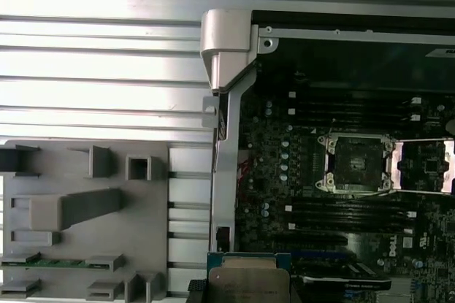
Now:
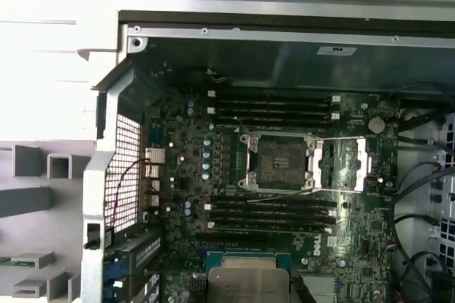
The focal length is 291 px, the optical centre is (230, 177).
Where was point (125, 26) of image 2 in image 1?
[256, 27]
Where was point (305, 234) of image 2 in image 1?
[381, 235]
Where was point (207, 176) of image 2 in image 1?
[285, 177]
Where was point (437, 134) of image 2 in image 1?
out of view
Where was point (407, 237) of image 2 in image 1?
out of view
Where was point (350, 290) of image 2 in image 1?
[426, 291]
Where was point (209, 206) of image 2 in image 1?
[290, 208]
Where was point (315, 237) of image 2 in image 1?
[391, 238]
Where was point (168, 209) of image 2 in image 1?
[246, 210]
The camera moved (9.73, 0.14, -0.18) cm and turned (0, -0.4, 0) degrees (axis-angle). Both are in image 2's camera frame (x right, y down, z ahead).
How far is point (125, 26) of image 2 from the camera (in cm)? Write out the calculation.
Match in image 1: (256, 27)
Lens distortion: small
With the camera's turn undone = (256, 27) rotated by (0, 0.4, 0) degrees = (258, 27)
Parallax in x = 258 - 125 = 133 px
Pixels from centre = 258 - 230 = 28 px
Depth = (focal length · move right - pixels from centre · move ahead) / parallax = (291 · 9.73 - 28 · (-0.18)) / 133 = (2831.43 - (-5.04)) / 133 = 2836.47 / 133 = 21.3 cm
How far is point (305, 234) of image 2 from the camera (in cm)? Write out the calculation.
Match in image 1: (381, 235)
Lens distortion: small
With the camera's turn undone = (381, 235) rotated by (0, 0.4, 0) degrees = (384, 235)
Parallax in x = 384 - 305 = 79 px
Pixels from centre = 384 - 230 = 154 px
Depth = (focal length · move right - pixels from centre · move ahead) / parallax = (291 · 9.73 - 154 · (-0.18)) / 79 = (2831.43 - (-27.72)) / 79 = 2859.15 / 79 = 36.2 cm
